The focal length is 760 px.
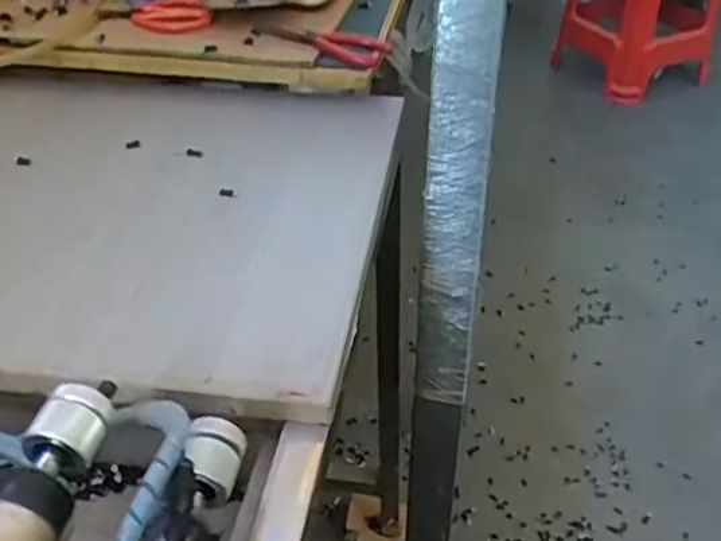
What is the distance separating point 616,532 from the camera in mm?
1124

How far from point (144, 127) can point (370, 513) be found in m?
0.70

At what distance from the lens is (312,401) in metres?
0.40

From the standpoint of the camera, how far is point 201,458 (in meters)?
0.35

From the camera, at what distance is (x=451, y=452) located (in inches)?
29.54

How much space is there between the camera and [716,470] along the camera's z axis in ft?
4.04

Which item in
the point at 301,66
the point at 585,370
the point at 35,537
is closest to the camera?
the point at 35,537

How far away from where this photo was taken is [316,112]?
0.64 metres

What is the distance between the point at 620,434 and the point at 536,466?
160 millimetres

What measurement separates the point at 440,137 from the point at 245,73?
7.40 inches

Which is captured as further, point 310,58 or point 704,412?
point 704,412

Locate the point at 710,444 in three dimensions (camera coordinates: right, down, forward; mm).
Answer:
(587, 292, 1265)

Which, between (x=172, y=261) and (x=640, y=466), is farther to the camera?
(x=640, y=466)

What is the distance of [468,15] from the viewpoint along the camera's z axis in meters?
0.56

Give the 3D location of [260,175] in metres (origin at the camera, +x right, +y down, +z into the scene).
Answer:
(-0.076, -0.071, 0.569)

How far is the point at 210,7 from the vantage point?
712mm

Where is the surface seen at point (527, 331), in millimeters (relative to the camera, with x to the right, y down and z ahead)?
(327, 120, 1476)

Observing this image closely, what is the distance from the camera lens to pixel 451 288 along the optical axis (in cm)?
66.9

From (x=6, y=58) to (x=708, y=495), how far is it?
1151mm

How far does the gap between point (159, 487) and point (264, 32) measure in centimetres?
50.9

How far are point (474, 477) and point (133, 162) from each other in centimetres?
81.2

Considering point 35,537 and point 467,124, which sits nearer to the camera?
point 35,537

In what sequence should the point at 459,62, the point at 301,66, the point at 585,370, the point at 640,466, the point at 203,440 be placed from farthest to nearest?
1. the point at 585,370
2. the point at 640,466
3. the point at 301,66
4. the point at 459,62
5. the point at 203,440
